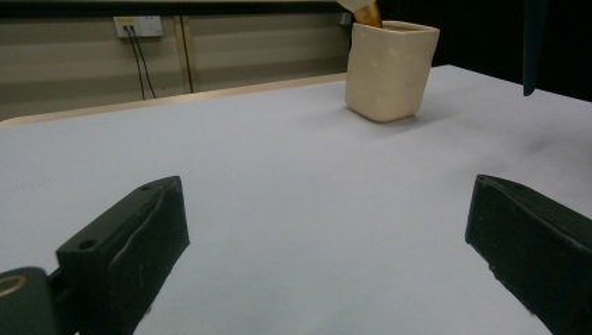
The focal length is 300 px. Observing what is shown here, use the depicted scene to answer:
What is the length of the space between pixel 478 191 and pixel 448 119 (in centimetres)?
36.1

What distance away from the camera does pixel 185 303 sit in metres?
0.17

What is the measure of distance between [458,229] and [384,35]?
0.22m

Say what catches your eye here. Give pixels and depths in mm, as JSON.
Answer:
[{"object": "cup", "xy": [390, 67], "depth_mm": 339}]

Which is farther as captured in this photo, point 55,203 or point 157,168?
point 157,168

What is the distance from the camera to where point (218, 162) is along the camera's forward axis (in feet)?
0.96

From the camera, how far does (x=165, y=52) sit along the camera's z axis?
1345 millimetres

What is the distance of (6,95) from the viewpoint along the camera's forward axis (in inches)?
44.23

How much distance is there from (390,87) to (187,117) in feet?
0.81

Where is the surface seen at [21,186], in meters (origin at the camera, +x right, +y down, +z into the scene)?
(-0.228, 0.015, 0.250)

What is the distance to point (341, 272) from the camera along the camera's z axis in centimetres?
19.0

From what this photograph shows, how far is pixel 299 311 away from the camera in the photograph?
166mm

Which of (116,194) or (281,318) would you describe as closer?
(281,318)

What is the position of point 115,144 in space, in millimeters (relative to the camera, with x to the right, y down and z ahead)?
(-189, -25, 314)

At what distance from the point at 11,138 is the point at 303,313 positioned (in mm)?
354

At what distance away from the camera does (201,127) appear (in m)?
0.35

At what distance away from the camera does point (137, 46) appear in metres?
1.28

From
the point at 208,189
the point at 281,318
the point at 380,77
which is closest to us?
the point at 281,318
